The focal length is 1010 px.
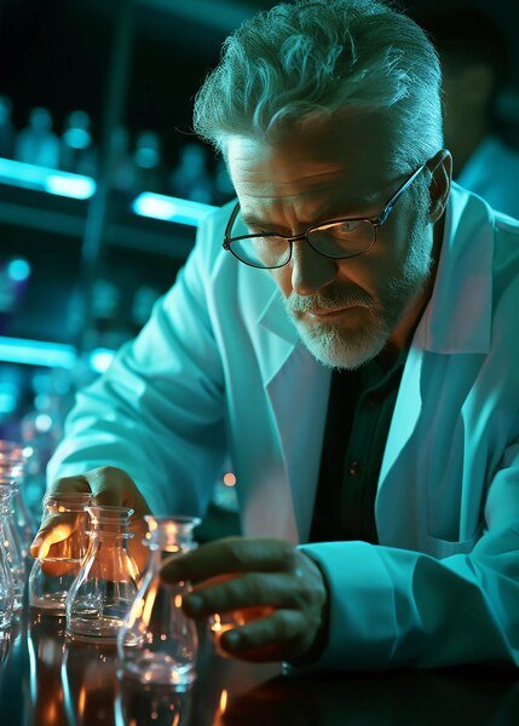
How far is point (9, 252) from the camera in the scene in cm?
455

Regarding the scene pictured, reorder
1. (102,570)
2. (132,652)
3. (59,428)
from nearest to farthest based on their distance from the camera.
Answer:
(132,652)
(102,570)
(59,428)

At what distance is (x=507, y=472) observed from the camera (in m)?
1.45

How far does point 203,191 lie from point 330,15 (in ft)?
10.1

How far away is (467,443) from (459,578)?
1.44 feet

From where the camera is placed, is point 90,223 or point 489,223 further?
point 90,223

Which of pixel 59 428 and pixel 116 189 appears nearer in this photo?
pixel 59 428

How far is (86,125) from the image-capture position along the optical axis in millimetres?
4437

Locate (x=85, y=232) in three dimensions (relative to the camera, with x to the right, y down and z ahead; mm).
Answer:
(-771, -576, 4459)

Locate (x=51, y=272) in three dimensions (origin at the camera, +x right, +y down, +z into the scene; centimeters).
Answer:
(-96, -42, 467)

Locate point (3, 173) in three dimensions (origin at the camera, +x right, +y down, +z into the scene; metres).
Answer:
(-1.03, -0.76, 4.04)

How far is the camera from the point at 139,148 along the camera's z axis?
4.58 meters

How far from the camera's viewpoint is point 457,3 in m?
3.52

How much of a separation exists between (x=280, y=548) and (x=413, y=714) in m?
0.20

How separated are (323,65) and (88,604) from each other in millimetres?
819

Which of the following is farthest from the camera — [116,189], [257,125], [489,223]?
[116,189]

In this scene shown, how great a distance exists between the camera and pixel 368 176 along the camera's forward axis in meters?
1.50

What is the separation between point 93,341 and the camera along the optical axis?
4399mm

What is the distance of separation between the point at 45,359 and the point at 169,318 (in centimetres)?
248

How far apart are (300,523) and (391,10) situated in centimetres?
92

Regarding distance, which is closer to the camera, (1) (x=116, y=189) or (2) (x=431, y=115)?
(2) (x=431, y=115)

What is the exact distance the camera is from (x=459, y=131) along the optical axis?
11.6 feet

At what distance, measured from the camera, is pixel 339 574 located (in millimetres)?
1113
